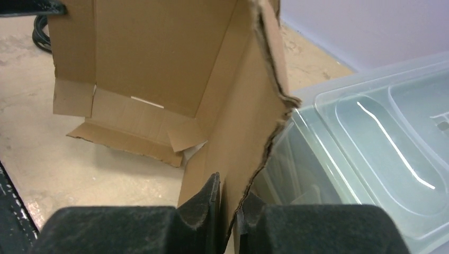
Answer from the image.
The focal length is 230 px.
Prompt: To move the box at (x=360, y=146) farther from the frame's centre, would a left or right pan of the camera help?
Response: left

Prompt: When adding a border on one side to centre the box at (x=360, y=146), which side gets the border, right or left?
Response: right

